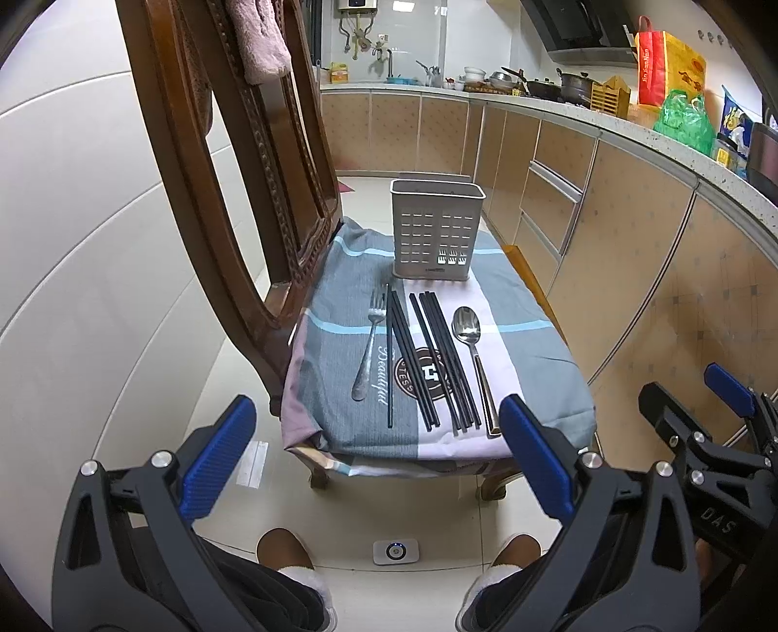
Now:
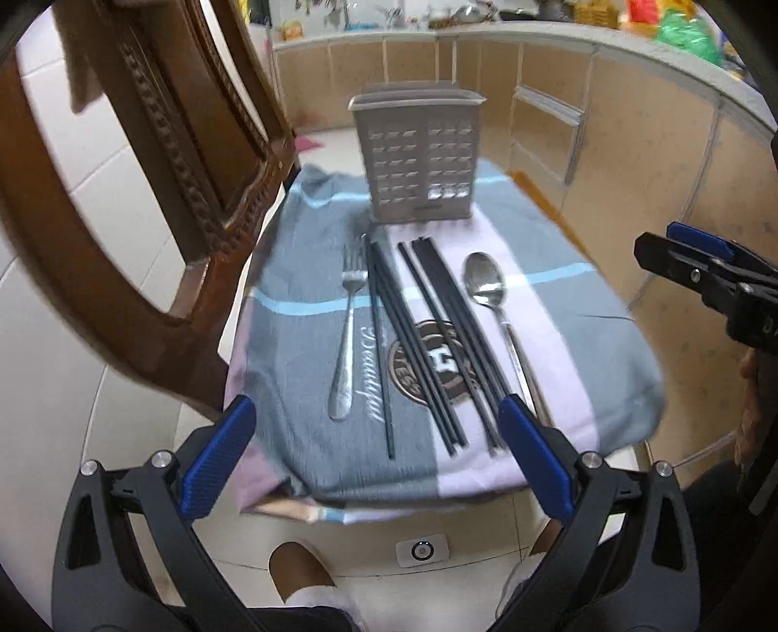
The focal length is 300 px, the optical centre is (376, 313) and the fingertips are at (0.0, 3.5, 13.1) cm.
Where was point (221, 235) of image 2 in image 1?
[297, 269]
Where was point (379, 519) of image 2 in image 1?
[374, 475]
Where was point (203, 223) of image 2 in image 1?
[289, 259]
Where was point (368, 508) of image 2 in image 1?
[368, 465]
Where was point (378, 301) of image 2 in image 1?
[392, 331]
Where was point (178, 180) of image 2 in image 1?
[279, 227]
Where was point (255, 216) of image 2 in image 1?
[314, 259]
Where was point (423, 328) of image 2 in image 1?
[419, 352]
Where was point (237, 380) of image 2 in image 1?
[297, 364]
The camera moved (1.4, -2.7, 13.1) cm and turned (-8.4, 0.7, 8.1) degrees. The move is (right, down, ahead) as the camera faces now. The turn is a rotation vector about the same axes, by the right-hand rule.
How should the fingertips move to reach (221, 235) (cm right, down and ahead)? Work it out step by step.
In image 1: (297, 269)
Lens distortion: too large to triangulate
Depth by eye ≈ 21.6 cm
Right of the camera ≈ -12.7 cm
Down from the camera ≈ -6.4 cm
Offset = (right, down, depth) - fingertips = (-12.7, -6.4, 21.6) - (0.0, 3.5, 13.1) = (-12.7, -9.9, 8.5) cm
Between the fingers? no
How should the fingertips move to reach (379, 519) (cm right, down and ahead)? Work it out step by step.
In image 1: (374, 475)
Lens distortion: too large to triangulate
Depth by eye ≈ 19.7 cm
Right of the camera ≈ 0.3 cm
Down from the camera ≈ 16.4 cm
Offset = (right, down, depth) - fingertips = (0.3, 16.4, 19.7) - (0.0, 3.5, 13.1) = (0.3, 12.9, 6.6) cm
Between the fingers? no
